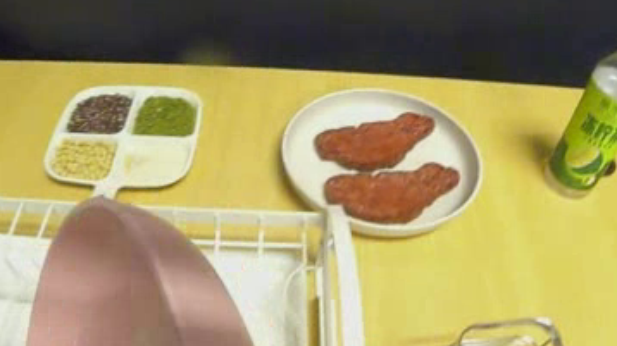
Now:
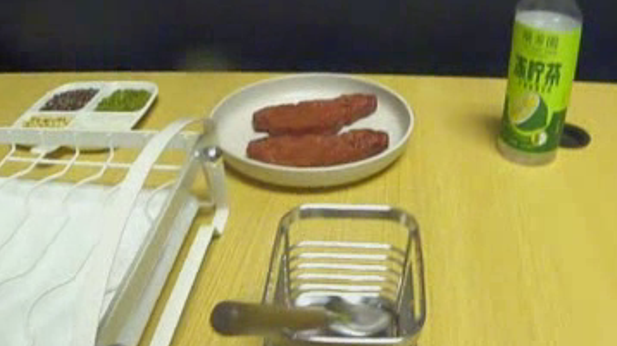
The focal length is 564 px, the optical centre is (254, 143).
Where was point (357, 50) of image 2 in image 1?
[381, 45]
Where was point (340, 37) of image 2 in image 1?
[365, 30]
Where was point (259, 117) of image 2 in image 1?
[322, 144]
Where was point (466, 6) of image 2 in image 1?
[498, 7]
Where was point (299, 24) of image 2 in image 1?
[327, 15]
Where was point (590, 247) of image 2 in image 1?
out of view
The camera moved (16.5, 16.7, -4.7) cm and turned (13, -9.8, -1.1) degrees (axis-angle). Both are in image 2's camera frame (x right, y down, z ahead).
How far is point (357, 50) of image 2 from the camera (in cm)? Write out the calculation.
In image 1: (381, 45)
Lens distortion: too large to triangulate
Estimated depth ≈ 79.4 cm
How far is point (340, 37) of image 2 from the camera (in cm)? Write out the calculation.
In image 1: (365, 30)
Lens distortion: too large to triangulate
Estimated depth ≈ 78.5 cm
